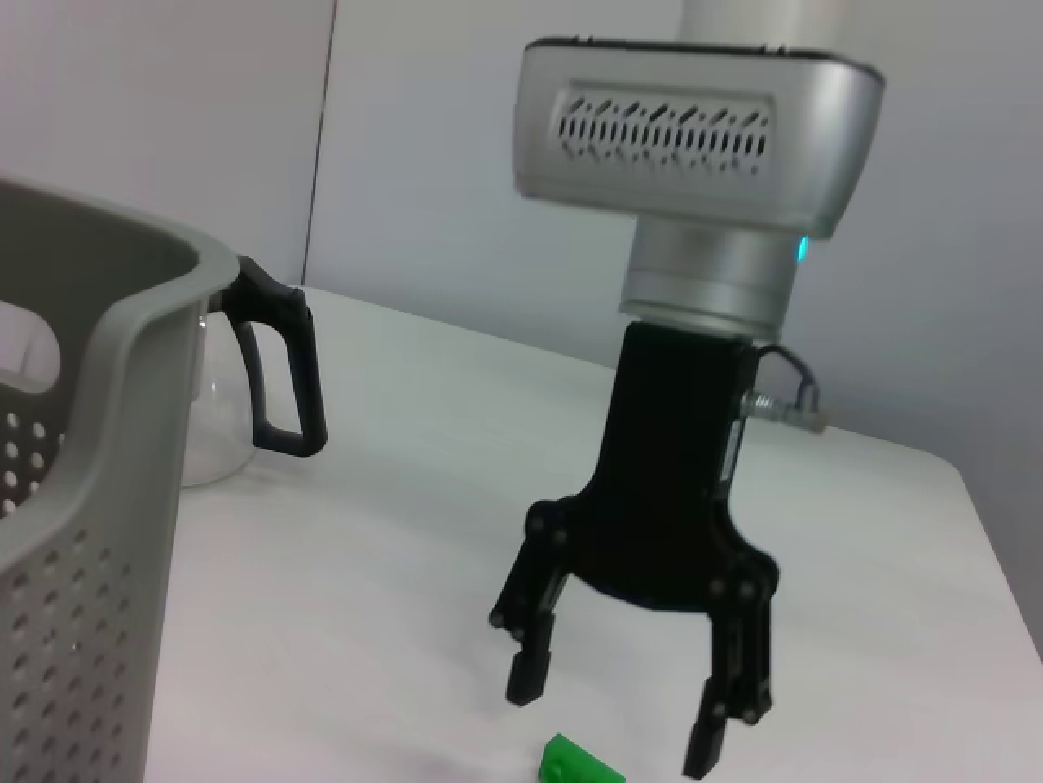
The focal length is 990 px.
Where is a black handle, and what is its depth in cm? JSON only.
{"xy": [255, 300], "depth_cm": 51.0}
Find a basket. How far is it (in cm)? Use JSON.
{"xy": [121, 281], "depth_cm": 28.6}
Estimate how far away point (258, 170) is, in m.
0.796
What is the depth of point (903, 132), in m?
0.804
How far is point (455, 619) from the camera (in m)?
0.468
